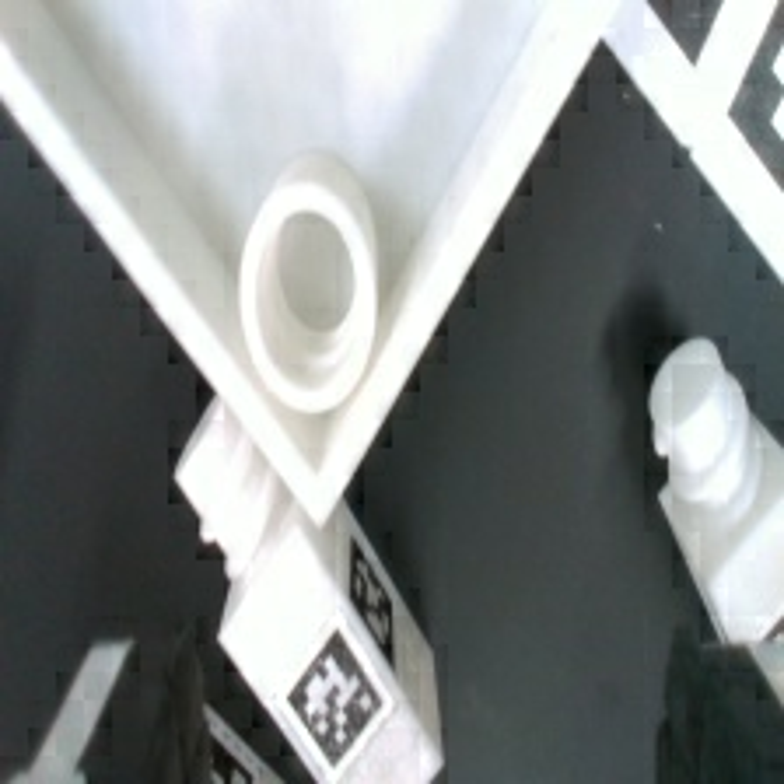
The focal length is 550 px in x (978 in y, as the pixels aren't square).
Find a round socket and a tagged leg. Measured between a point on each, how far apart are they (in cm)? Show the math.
Round socket: pixel (306, 281), depth ≈ 16.3 cm
Tagged leg: pixel (327, 659), depth ≈ 16.4 cm
Offset across the image ≈ 6.3 cm
Depth offset = 16.4 - 16.3 = 0.1 cm
Total distance = √(offset across the image² + depth offset²) = √(6.3² + 0.1²) = 6.3 cm
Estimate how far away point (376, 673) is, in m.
0.165
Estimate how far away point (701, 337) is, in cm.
17.3
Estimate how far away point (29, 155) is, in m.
0.157
